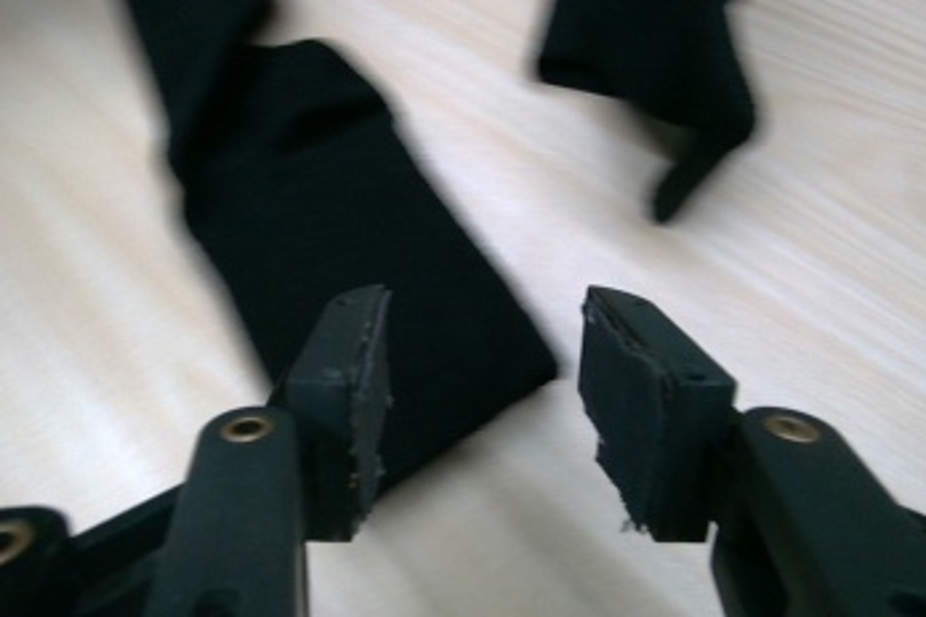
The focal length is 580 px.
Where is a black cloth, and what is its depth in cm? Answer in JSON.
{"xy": [320, 219], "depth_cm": 17.8}
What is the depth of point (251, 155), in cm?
19.2
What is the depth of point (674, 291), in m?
0.16
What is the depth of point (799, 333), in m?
0.15
